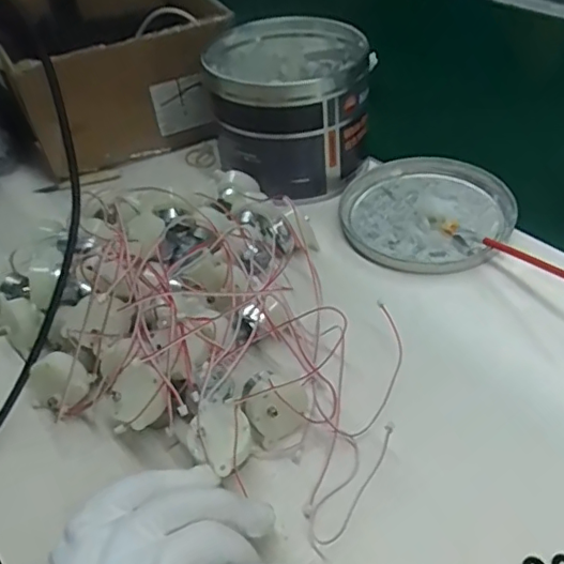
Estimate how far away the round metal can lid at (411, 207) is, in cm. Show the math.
Endpoints: (338, 215), (517, 215)
Real size: about 14.0 cm
Size in the image = 517 - 338 = 179 px
Focal length: about 610 px
Distance from the camera = focal length * real size / size in the image = 610 * 14.0 / 179 = 47.7 cm
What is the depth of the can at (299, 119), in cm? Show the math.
Endpoints: (292, 15), (292, 199)
Real size: about 15.5 cm
Size in the image = 199 - 15 = 184 px
Distance from the camera = focal length * real size / size in the image = 610 * 15.5 / 184 = 51.4 cm
